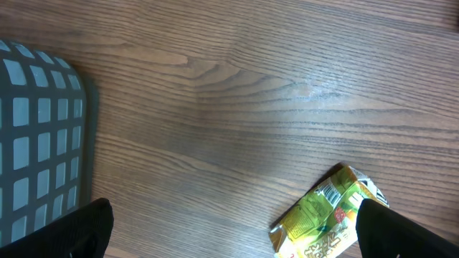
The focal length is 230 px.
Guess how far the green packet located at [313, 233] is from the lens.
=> 256 mm
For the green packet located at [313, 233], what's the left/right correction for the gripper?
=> right 92 mm
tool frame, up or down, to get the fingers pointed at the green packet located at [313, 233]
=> down
